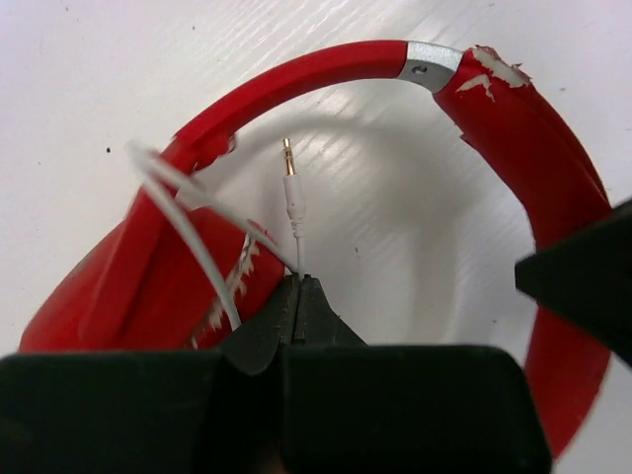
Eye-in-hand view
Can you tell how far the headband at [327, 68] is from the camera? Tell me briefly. 0.103 meters, roughly.
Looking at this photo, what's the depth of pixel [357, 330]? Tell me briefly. About 0.187 meters.
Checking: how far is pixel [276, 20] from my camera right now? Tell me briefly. About 0.166 meters.
